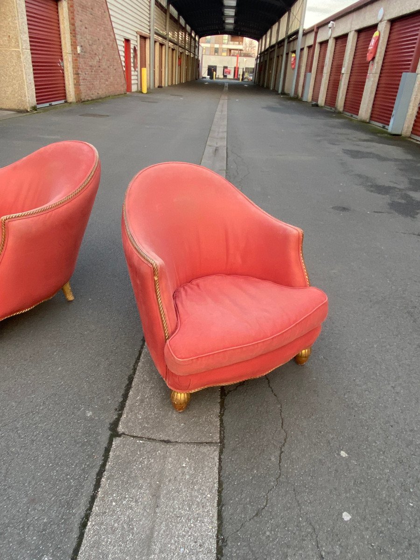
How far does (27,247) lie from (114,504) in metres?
1.43

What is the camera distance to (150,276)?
1721 mm

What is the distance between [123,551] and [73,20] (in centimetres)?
1604

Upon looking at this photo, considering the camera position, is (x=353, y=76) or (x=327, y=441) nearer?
(x=327, y=441)

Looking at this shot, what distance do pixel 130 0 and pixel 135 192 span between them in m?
22.0

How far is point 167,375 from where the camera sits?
189cm

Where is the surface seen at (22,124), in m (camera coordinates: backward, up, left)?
(-9.66, 3.84, 4.62)

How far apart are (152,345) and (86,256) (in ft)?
6.24

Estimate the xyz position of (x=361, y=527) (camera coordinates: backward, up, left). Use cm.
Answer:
(-156, -98, -60)

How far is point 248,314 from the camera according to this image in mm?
2021

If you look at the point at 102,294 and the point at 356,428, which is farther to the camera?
the point at 102,294

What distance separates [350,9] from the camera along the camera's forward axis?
16047mm

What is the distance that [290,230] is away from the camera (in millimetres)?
2314

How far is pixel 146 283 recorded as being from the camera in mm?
1756

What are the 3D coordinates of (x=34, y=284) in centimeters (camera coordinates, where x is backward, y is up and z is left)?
(-240, -3, 107)

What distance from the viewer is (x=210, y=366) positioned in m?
1.78

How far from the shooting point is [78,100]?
14672 millimetres

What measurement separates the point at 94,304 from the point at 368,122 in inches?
577

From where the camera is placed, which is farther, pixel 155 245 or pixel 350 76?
pixel 350 76

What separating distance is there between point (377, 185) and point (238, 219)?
4.92m

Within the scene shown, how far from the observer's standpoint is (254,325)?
6.29 ft

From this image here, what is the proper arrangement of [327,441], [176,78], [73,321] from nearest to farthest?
1. [327,441]
2. [73,321]
3. [176,78]

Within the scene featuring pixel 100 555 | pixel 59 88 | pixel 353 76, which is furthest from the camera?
pixel 353 76
